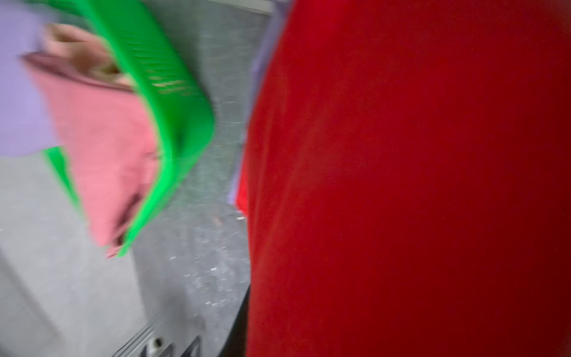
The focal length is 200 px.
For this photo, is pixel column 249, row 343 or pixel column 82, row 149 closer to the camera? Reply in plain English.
Pixel column 249, row 343.
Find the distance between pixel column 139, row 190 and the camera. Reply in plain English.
It's 11.6 inches away.
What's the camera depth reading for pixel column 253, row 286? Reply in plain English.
3.5 inches from the camera.
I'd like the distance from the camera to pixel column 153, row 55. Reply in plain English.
7.8 inches, roughly.
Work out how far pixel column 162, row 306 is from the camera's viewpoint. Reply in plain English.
26.2 inches or so.
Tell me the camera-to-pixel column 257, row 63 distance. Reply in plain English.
The depth is 7.9 inches.
